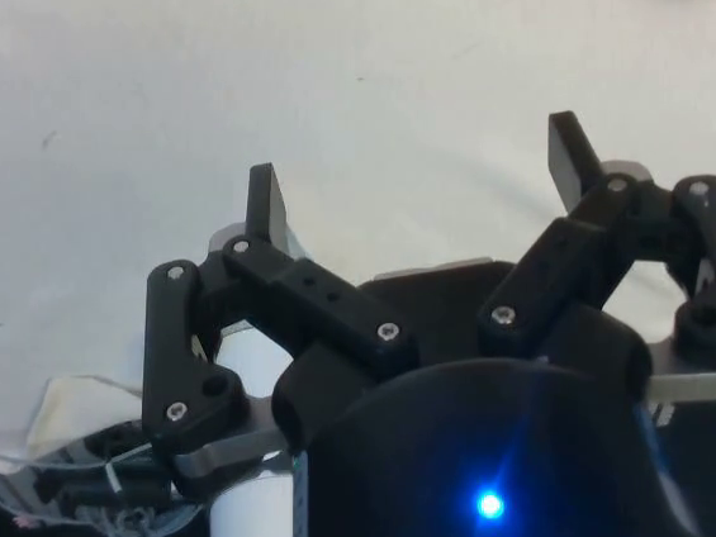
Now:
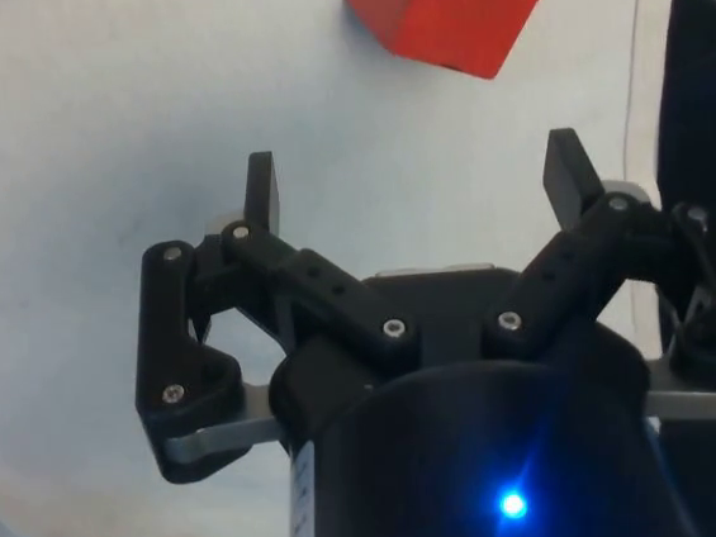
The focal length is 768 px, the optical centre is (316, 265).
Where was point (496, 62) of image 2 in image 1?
out of view
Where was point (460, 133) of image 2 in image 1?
[683, 50]
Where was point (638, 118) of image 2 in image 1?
out of view
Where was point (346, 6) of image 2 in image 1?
out of view
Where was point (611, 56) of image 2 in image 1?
out of view
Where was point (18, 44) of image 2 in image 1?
out of view
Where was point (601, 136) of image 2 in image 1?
out of view
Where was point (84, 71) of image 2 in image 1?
out of view
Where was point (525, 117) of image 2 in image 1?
out of view
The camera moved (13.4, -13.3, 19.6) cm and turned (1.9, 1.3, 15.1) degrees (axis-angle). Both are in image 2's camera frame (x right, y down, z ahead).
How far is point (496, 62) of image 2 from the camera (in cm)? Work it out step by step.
Same point in image 1: out of view, so can't triangulate
Depth by eye ≈ 28.9 cm
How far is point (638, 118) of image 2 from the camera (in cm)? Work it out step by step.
Same point in image 1: out of view, so can't triangulate
Depth by eye ≈ 40.1 cm
